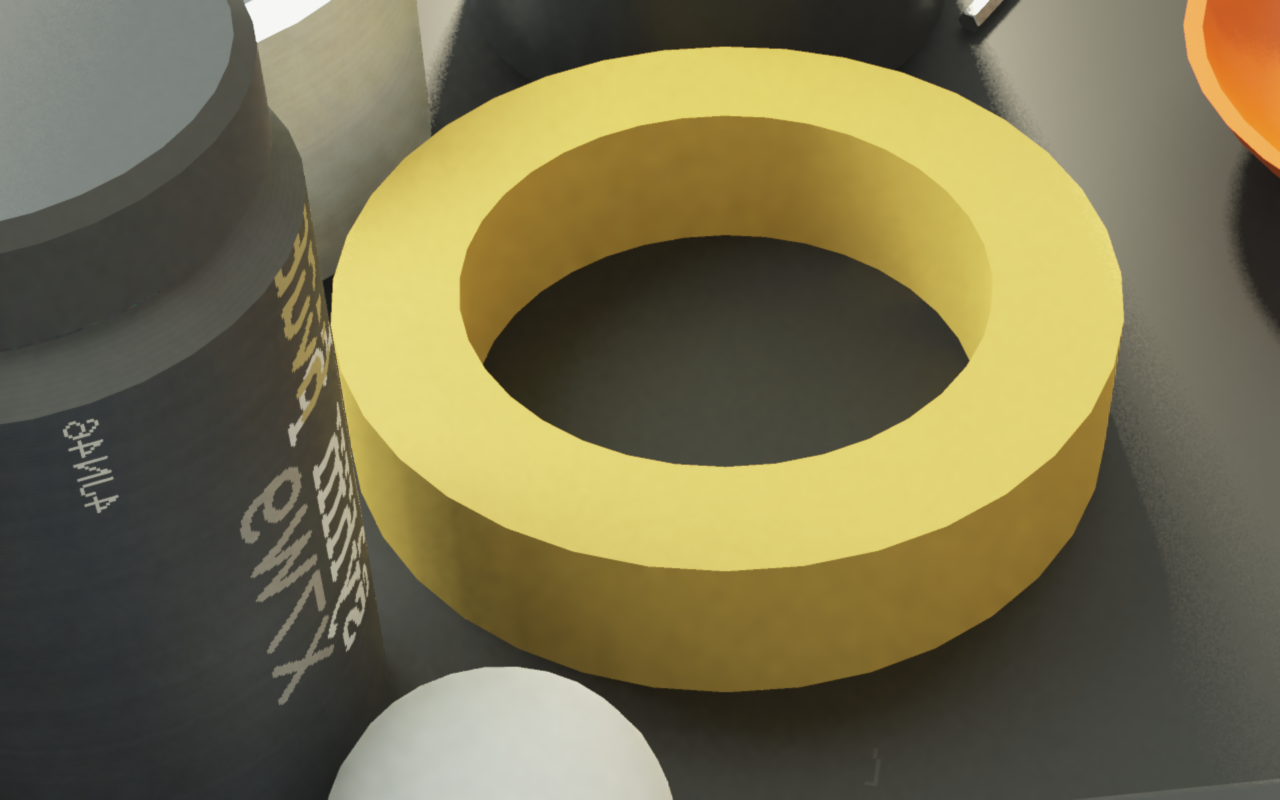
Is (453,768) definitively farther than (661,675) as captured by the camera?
No

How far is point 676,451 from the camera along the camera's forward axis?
1.104 ft

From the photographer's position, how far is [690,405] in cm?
34.3

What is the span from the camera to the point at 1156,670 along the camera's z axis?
0.998 ft

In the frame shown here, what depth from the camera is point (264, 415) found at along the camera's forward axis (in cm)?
23.6

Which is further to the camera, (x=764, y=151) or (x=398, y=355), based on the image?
(x=764, y=151)

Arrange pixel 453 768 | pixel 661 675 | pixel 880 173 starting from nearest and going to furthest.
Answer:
pixel 453 768 → pixel 661 675 → pixel 880 173

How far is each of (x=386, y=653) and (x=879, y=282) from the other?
0.103 m

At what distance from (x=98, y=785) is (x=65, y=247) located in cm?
7.3

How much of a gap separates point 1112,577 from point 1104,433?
0.022 m

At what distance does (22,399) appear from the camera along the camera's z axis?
8.50 inches

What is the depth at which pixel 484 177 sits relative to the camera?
0.346 metres

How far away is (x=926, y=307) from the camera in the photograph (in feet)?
1.172

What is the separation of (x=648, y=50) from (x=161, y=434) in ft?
0.584

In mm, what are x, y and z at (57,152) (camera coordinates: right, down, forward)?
(-54, -23, 213)

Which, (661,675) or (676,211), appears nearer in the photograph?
(661,675)

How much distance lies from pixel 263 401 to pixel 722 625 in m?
0.083

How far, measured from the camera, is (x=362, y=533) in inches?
10.81

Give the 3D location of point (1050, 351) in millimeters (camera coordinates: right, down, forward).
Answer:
(56, -7, 314)

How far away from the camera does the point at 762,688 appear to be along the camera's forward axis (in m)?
0.304

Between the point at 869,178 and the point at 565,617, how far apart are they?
9.3 centimetres

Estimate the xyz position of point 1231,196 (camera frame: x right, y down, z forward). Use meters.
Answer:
(0.097, -0.033, 0.375)

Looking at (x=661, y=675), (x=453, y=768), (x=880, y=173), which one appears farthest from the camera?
(x=880, y=173)
